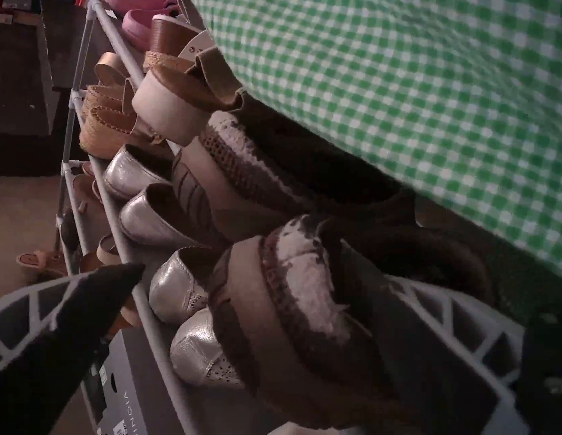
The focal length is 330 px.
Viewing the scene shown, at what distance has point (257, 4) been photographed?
0.136 meters

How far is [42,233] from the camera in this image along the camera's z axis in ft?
2.790

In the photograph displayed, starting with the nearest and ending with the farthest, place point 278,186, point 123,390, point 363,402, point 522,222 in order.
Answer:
point 522,222, point 363,402, point 278,186, point 123,390

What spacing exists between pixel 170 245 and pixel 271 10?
30.7cm

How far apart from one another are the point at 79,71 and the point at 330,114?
581 millimetres

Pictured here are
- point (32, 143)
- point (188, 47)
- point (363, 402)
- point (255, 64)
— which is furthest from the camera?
point (32, 143)

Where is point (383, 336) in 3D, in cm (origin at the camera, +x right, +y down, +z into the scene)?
(2.9, 3.3, 9.4)

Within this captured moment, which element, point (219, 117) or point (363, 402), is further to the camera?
point (219, 117)

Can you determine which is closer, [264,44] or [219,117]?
[264,44]

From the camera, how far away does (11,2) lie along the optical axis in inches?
53.18

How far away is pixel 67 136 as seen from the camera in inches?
23.06

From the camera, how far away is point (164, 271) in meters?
0.314

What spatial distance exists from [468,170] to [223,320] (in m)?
0.093

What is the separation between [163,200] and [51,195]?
2.789 ft

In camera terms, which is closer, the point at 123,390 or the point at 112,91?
the point at 123,390

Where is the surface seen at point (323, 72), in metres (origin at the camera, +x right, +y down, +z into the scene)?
(0.018, -0.056, 0.124)

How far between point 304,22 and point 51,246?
0.988m

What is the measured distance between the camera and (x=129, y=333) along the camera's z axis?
34.5 centimetres

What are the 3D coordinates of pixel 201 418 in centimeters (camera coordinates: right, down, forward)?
(-6.8, 18.1, 28.1)

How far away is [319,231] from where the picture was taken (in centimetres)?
12.2

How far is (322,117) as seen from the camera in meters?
0.125

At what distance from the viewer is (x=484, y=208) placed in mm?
97

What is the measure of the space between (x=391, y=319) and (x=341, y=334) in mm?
16
